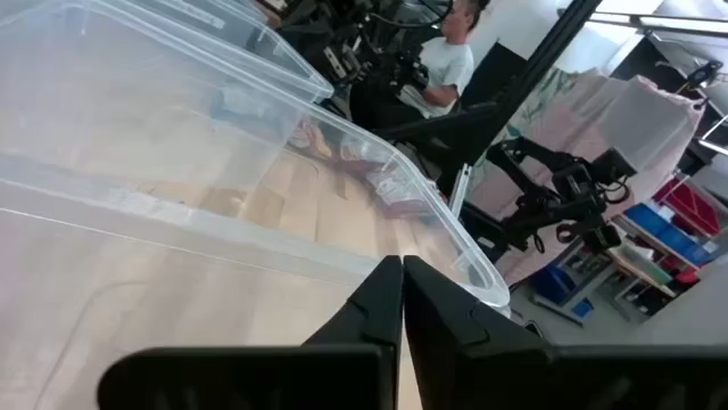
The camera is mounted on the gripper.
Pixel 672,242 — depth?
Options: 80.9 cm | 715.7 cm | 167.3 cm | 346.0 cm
346.0 cm
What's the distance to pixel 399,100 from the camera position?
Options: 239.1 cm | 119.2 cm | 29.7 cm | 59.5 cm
239.1 cm
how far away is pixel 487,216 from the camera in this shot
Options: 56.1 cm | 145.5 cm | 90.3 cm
90.3 cm
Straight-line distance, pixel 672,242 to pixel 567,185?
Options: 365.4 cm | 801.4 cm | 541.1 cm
365.4 cm
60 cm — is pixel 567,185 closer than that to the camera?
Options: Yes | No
No
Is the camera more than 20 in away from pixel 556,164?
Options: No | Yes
Yes
